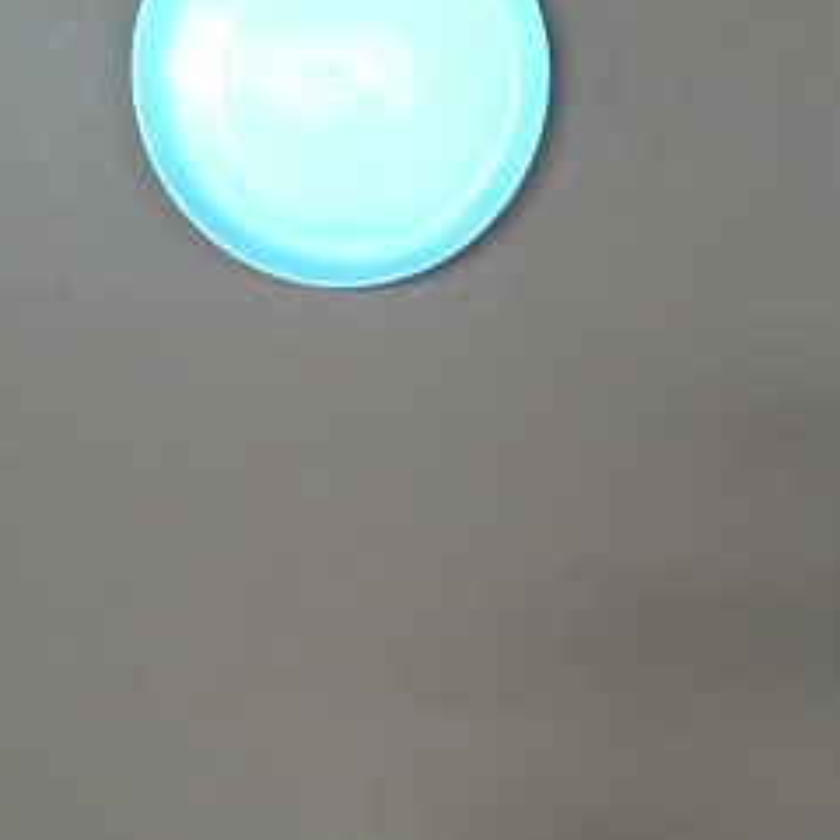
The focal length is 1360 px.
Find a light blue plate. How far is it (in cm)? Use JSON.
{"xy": [341, 29], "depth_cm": 60.0}
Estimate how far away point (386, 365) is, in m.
0.638
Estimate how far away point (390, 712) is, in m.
0.671
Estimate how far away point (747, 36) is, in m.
0.605
